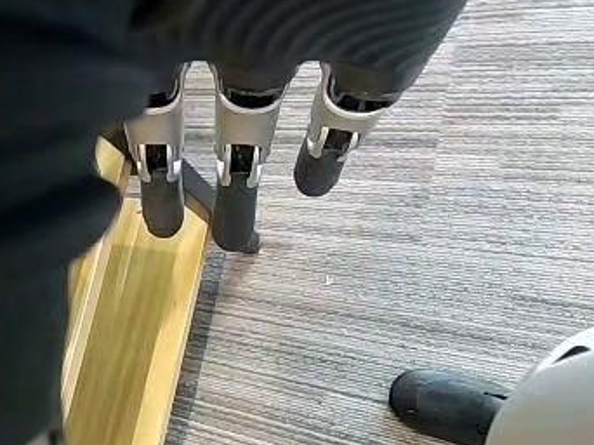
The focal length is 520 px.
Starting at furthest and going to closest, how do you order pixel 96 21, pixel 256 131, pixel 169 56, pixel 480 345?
pixel 480 345 > pixel 256 131 > pixel 169 56 > pixel 96 21

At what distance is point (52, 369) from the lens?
2.31 inches

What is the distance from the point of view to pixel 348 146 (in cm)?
15.3

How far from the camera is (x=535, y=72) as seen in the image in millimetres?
622

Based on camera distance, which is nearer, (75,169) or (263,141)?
(75,169)

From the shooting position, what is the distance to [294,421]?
57.4 cm

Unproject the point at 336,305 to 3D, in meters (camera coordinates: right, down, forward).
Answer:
(0.042, 0.093, 0.599)

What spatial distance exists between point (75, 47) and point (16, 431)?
1.69 inches

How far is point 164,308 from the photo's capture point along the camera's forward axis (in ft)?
1.753

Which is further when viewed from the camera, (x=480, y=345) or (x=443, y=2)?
(x=480, y=345)

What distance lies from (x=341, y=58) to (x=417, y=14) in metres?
0.013

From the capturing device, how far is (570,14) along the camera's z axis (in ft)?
2.074

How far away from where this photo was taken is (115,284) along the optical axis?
0.545 meters

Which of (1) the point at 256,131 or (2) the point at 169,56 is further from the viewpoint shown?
(1) the point at 256,131

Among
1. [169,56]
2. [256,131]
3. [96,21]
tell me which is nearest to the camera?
[96,21]

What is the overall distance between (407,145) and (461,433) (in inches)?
12.12

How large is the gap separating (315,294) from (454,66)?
30.2cm

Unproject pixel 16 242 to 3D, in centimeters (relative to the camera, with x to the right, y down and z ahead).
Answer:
(-2.8, 0.2, 4.8)

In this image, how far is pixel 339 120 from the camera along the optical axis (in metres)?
0.136

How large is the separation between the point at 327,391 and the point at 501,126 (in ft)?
1.113

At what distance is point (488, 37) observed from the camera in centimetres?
64.6

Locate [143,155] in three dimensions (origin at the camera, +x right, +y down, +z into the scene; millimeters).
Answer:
(-40, -18, 134)
